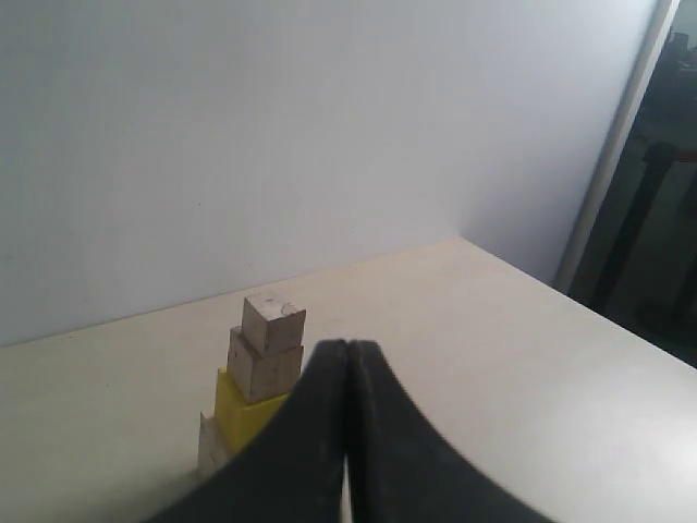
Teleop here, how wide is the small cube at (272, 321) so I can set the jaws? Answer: 5 centimetres.
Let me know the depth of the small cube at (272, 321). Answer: 44 centimetres.
